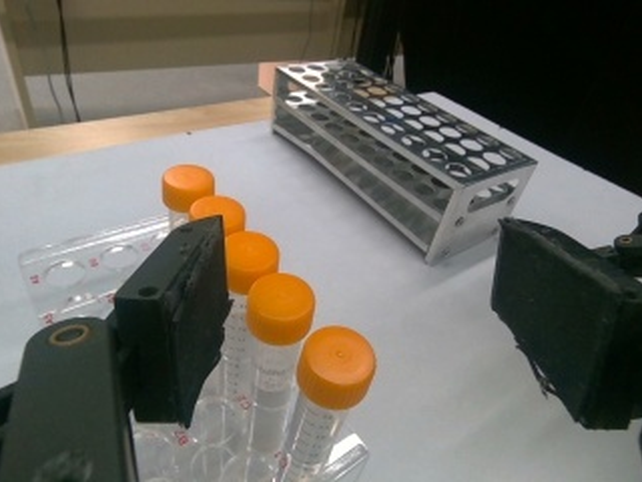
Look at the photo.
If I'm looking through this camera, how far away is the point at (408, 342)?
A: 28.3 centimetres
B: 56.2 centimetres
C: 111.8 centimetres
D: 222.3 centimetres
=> A: 28.3 centimetres
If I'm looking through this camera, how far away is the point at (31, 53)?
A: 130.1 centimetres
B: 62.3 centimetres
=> A: 130.1 centimetres
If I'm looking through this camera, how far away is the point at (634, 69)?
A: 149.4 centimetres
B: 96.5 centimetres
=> B: 96.5 centimetres
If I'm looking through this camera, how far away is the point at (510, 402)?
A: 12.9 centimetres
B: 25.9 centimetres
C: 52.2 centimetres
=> B: 25.9 centimetres
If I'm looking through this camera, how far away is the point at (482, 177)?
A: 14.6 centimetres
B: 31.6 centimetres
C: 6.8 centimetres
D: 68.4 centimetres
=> B: 31.6 centimetres
